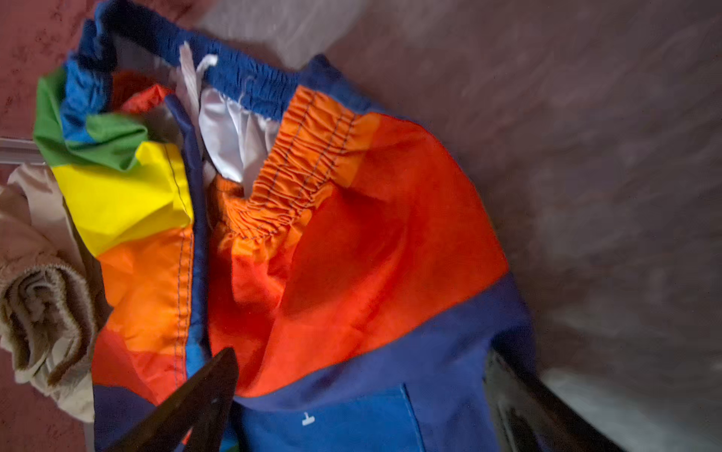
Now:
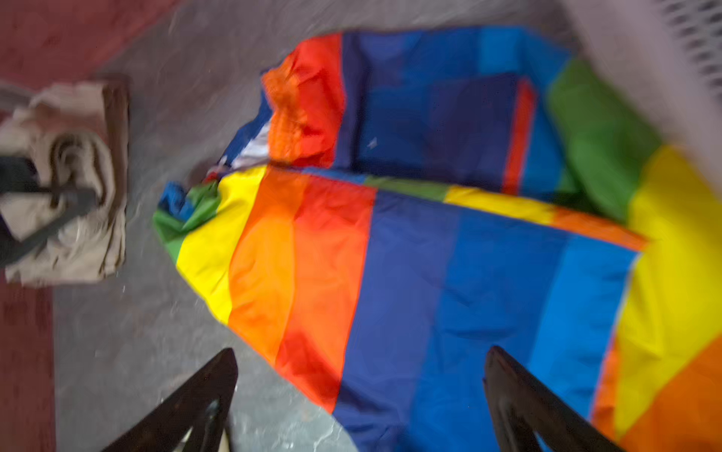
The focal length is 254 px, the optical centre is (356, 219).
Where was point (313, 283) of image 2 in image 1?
out of view
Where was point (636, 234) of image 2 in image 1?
out of view
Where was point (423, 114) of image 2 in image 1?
out of view
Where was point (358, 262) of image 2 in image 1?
out of view
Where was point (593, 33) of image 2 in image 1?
out of view
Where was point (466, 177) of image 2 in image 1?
out of view
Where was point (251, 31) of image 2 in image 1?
hidden
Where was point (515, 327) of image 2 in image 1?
out of view
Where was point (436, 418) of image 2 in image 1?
out of view
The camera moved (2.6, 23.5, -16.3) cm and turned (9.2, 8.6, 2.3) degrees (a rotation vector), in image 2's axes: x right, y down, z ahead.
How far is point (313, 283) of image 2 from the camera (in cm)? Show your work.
Same point in image 1: out of view, so can't triangulate
Depth ≈ 23.9 cm
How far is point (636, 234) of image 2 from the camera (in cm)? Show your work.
Same point in image 1: out of view, so can't triangulate
Depth ≈ 15.7 cm
